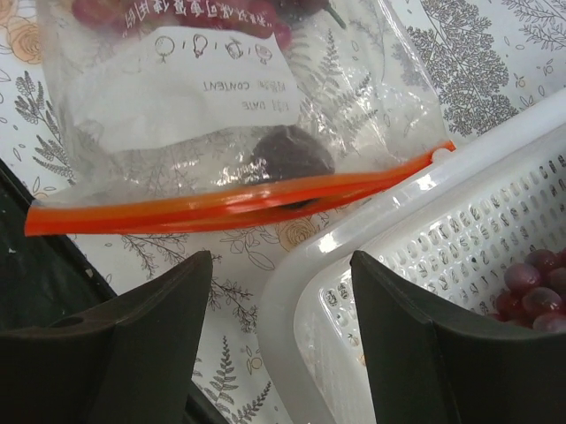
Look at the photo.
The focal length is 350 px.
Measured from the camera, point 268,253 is 0.24 m away.
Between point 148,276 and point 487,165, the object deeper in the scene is point 148,276.
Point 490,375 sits 0.05 m from the camera.
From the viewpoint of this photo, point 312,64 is 0.25 m away.
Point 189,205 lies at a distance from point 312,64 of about 0.15 m.
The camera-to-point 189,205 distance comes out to 0.16 m.
